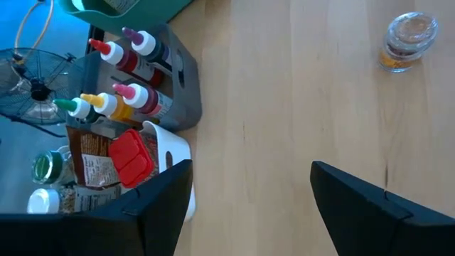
Against the little spice jar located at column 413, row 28, is the teal bin located at column 151, row 13 farther from or nearer to the camera? Select farther or closer.
[a] closer
[b] farther
-> b
left or right: which way does the little spice jar go to reach the teal bin located at column 151, row 13?
[a] left
[b] right
-> a
In which vertical direction, as seen in the image, should the gripper move to get farther from the teal bin located at column 151, row 13?
[a] down
[b] up
-> a
